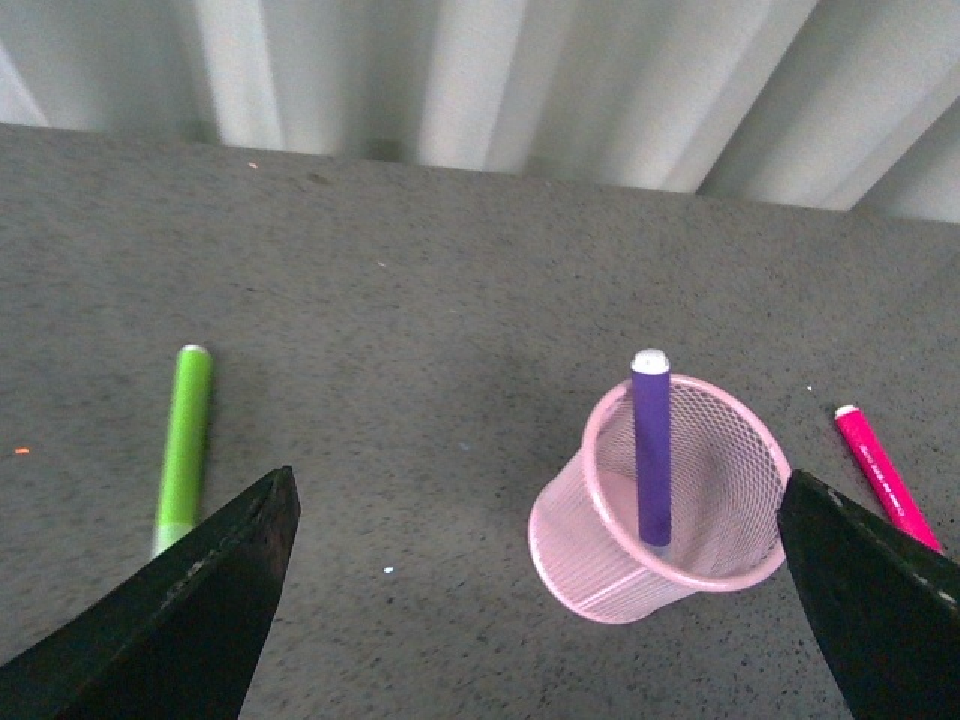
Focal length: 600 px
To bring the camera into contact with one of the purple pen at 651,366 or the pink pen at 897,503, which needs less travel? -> the purple pen
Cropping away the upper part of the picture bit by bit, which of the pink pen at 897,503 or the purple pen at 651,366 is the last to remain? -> the pink pen
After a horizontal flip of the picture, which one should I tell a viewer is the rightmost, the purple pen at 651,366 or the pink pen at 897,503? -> the purple pen
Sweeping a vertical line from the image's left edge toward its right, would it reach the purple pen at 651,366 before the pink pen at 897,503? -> yes
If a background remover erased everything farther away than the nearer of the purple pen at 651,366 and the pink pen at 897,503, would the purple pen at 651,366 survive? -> yes
